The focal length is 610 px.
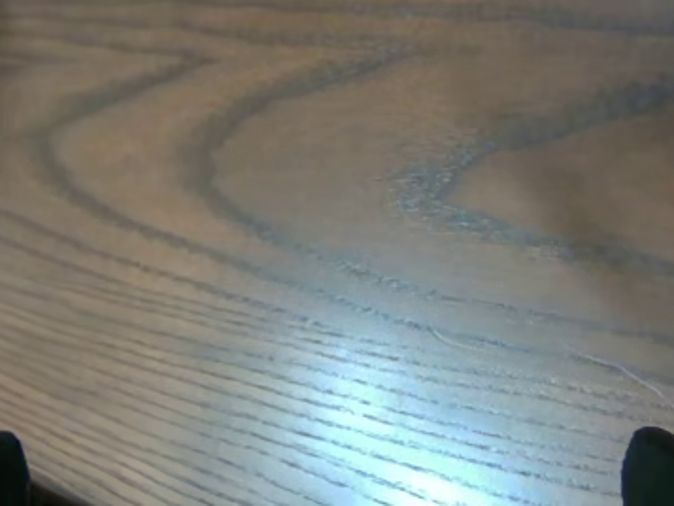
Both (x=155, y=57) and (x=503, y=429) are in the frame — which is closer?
(x=503, y=429)

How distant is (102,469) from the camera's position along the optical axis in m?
0.27

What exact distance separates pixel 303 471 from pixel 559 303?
0.360ft

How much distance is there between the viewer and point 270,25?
0.23m

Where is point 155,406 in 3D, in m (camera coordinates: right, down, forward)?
(-0.077, 0.065, 0.256)

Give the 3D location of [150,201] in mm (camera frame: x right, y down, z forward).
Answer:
(-79, -22, 257)

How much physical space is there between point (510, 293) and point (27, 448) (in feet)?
0.80

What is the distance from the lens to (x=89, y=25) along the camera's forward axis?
0.892 feet

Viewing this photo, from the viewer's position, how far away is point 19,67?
29.3 cm

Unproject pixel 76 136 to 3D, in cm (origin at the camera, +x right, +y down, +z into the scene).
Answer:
(-12.0, -5.3, 27.6)

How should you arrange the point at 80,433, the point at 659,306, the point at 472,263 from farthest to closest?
the point at 80,433 → the point at 472,263 → the point at 659,306

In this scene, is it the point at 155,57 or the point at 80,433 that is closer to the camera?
the point at 155,57

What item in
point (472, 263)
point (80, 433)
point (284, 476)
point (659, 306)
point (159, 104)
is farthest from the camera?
point (80, 433)

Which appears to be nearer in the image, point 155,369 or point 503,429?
point 503,429

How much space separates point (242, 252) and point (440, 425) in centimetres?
9.7

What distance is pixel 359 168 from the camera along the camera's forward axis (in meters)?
0.21

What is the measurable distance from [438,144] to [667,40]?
0.228 ft

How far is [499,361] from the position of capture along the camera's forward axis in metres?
0.19

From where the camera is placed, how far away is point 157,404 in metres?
0.26

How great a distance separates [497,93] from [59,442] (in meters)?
0.24

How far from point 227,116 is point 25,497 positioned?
172mm

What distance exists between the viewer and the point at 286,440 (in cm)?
22.8

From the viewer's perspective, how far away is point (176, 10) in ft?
0.82
